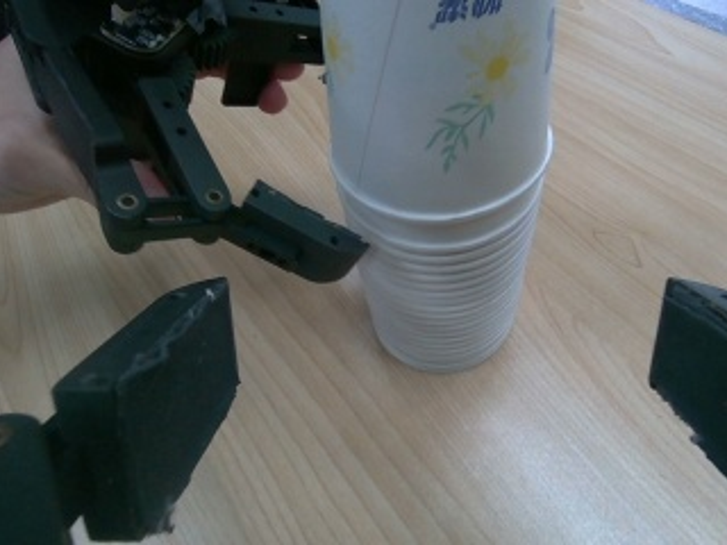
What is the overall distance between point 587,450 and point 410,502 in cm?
7.9

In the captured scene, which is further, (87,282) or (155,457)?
(87,282)

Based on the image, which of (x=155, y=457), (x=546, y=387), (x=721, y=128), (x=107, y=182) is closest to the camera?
(x=155, y=457)

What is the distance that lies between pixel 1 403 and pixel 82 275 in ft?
0.256

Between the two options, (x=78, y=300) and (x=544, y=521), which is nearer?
(x=544, y=521)

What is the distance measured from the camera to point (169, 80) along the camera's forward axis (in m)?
0.154

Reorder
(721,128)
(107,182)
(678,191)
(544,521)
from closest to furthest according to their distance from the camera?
(107,182) → (544,521) → (678,191) → (721,128)

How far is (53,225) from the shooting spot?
330 millimetres

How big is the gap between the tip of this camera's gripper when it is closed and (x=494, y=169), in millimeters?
49

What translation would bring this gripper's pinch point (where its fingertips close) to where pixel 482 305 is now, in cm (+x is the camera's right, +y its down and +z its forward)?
(2.9, 0.4, 7.6)

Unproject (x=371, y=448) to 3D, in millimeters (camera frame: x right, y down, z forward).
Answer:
(4, 79, 220)

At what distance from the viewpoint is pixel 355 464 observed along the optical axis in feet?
0.712

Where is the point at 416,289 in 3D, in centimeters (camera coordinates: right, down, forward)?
(1.9, 0.6, 17.5)

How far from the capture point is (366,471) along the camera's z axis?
215 mm

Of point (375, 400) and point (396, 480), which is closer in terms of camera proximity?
point (396, 480)

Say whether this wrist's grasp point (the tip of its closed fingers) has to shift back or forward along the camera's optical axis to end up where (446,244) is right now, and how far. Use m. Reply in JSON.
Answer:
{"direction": "forward", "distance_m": 0.041}

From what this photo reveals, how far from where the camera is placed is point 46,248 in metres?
0.319

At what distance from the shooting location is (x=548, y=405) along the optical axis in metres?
0.217

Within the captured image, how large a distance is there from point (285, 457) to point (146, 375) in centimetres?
17.1

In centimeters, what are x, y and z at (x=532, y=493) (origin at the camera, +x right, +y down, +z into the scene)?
(7.0, 9.2, 19.9)

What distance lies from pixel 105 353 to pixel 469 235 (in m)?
0.108

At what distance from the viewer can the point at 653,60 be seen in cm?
33.5

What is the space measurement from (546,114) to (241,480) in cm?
19.3

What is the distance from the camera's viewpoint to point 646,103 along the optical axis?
31.3 centimetres

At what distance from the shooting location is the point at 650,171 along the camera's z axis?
282 millimetres

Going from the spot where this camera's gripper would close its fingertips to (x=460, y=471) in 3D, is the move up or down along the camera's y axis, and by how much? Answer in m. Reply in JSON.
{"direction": "down", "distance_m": 0.077}

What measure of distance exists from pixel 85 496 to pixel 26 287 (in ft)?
0.952
